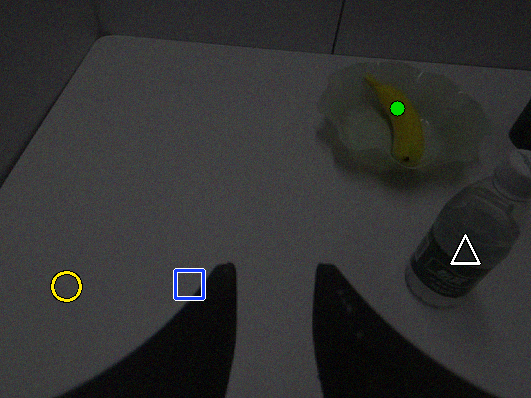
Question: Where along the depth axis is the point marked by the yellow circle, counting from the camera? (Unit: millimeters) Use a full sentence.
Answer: From the look of it, the point marked by the yellow circle is 376 mm from the camera.

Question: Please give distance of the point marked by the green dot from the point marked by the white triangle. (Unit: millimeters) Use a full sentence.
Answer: The point marked by the green dot and the point marked by the white triangle are 272 mm apart.

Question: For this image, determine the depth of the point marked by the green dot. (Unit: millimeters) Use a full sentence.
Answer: Along the camera's viewing axis, the point marked by the green dot is 549 mm out.

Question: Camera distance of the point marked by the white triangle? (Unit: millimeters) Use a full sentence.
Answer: The distance between the lens and the point marked by the white triangle is 326 mm.

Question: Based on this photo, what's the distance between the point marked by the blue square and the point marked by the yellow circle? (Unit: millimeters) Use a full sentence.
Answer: The 3D distance between the point marked by the blue square and the point marked by the yellow circle comes to 109 mm.

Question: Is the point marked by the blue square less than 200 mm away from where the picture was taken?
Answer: no

